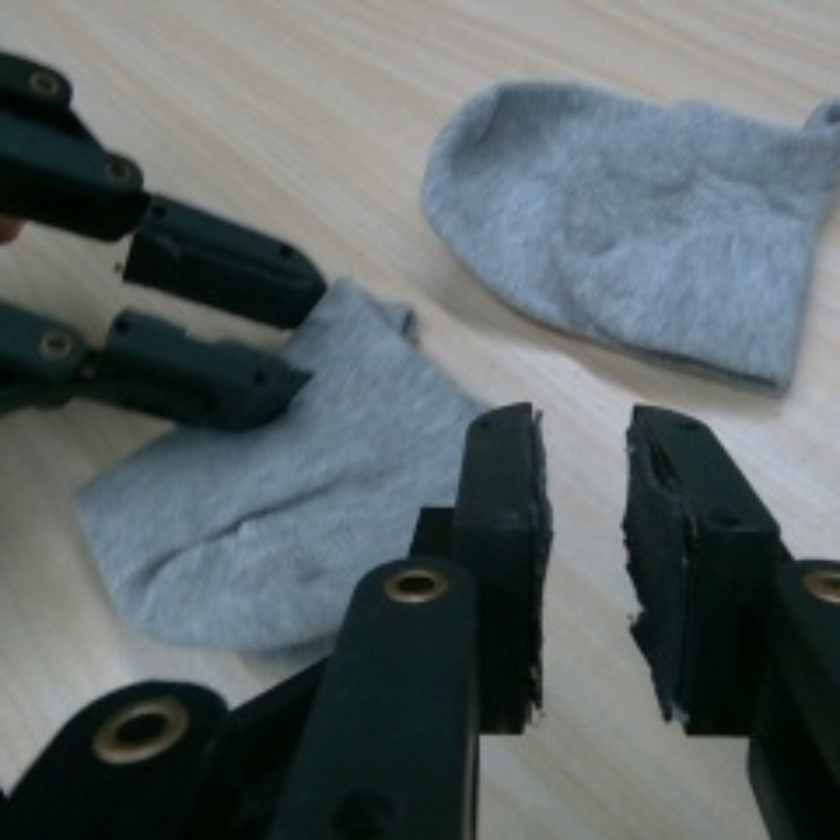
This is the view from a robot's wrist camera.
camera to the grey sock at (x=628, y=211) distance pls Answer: 18.7 centimeters
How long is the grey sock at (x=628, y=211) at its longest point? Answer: 9.2 centimeters
